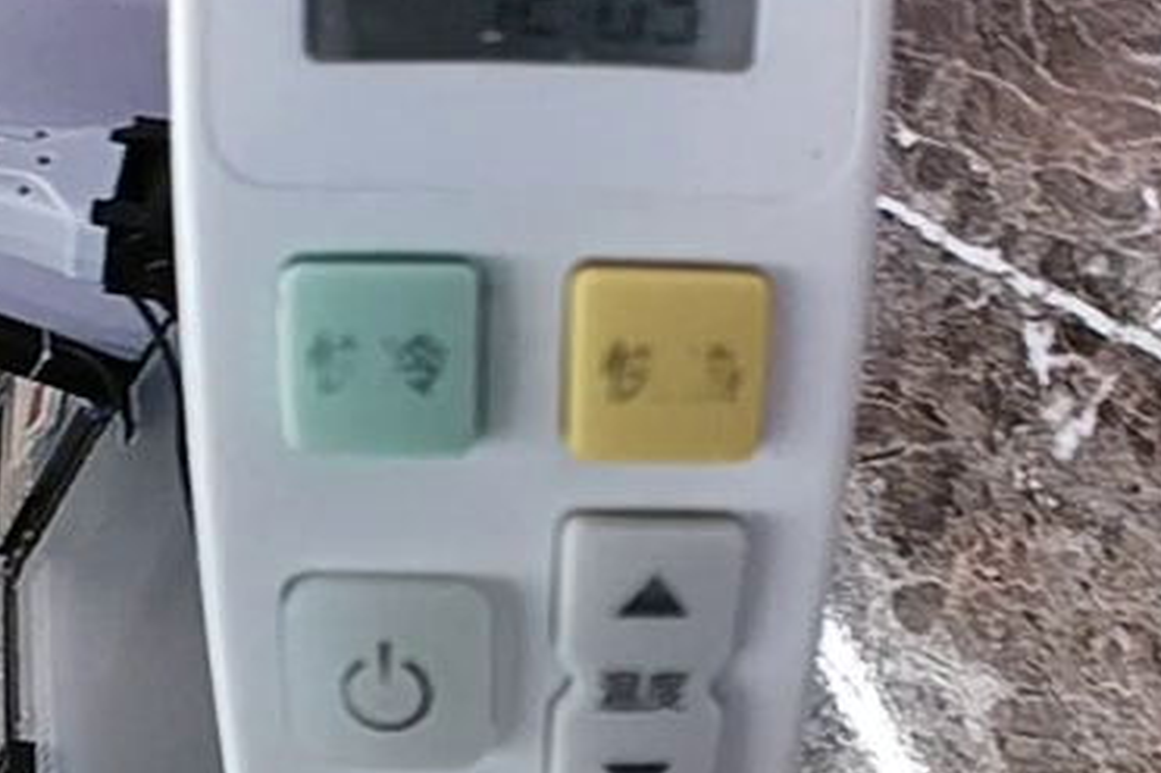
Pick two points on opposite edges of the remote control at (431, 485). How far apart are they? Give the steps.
Actual size ≈ 3.4 cm
Endpoints: (195, 485), (840, 485)
Size in the image = 840 − 195 = 645 px
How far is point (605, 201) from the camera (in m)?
0.049
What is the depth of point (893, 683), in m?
0.288
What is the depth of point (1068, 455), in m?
0.265
